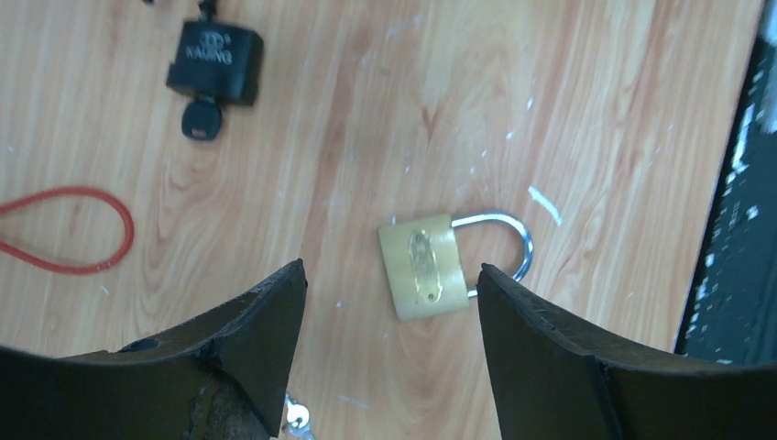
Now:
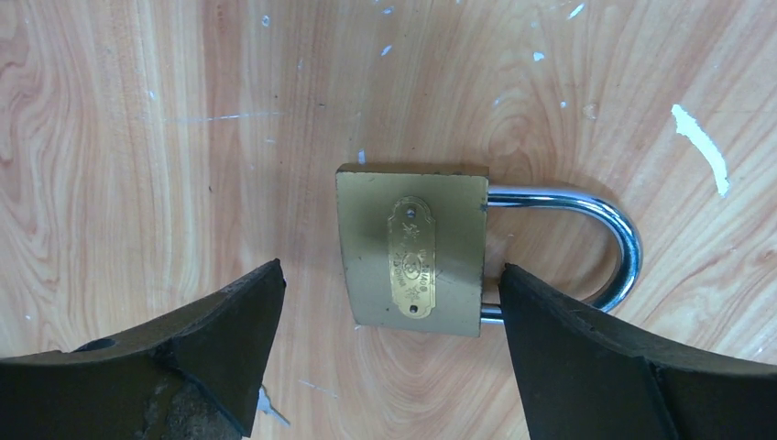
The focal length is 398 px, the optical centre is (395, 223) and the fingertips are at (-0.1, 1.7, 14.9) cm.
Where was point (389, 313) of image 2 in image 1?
[417, 304]
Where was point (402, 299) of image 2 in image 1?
[424, 291]
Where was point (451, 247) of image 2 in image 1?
[442, 254]
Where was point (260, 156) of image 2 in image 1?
[337, 222]
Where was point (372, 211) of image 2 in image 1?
[398, 244]
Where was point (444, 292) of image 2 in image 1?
[445, 279]
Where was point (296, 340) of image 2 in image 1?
[340, 356]
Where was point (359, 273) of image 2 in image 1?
[396, 278]
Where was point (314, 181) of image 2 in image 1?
[367, 234]
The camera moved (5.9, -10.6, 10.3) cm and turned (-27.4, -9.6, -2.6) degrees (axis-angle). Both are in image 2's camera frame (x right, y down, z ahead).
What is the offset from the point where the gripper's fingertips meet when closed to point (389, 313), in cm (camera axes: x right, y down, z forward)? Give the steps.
Same point in image 1: (417, 304)
Lens distortion: small
Corrected for the turn = (417, 304) rotated by (27.4, 9.6, 2.6) degrees = (488, 111)
Parallax in y = 111 - 313 = -202 px
Pixels from centre = 111 - 223 = -112 px
Depth = (focal length * move down - pixels from centre * move ahead) / parallax = (398 * (-10.6) - (-112) * 10.3) / (-202) = (-4218.8 - (-1153.6)) / (-202) = -3065.2 / (-202) = 15.2 cm
Right of the camera = (x - centre x) * depth / focal length = (389 - 395) * 15.2 / 398 = -0.2 cm
Down from the camera = (y - centre y) * depth / focal length = (313 - 223) * 15.2 / 398 = 3.4 cm
From the fingertips = (right, down, depth) - fingertips = (-0.2, 3.4, 15.2) - (-0.1, 1.7, 14.9) = (-0.1, 1.7, 0.3) cm
Would the fingertips close on that exact spot? maybe
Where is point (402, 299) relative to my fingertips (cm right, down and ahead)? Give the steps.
Same point in image 1: (424, 291)
Lens distortion: small
Corrected for the turn = (424, 291) rotated by (27.4, 9.6, 2.6) degrees = (497, 98)
Parallax in y = 98 - 299 = -201 px
Pixels from centre = 98 - 223 = -125 px
Depth = (focal length * move down - pixels from centre * move ahead) / parallax = (398 * (-10.6) - (-125) * 10.3) / (-201) = (-4218.8 - (-1287.5)) / (-201) = -2931.3 / (-201) = 14.6 cm
Right of the camera = (x - centre x) * depth / focal length = (402 - 395) * 14.6 / 398 = 0.3 cm
Down from the camera = (y - centre y) * depth / focal length = (299 - 223) * 14.6 / 398 = 2.8 cm
From the fingertips = (right, down, depth) - fingertips = (0.3, 2.8, 14.6) - (-0.1, 1.7, 14.9) = (0.4, 1.1, -0.3) cm
Would the fingertips close on that exact spot? yes
